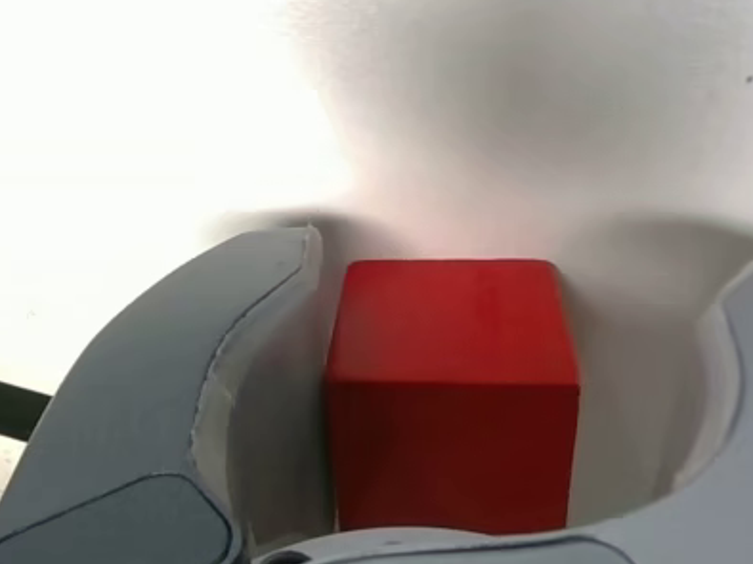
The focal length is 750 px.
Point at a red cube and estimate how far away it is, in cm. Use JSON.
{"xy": [451, 392], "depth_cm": 11.5}
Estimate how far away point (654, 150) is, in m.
0.13
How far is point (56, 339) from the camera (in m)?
0.17
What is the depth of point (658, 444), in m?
0.17
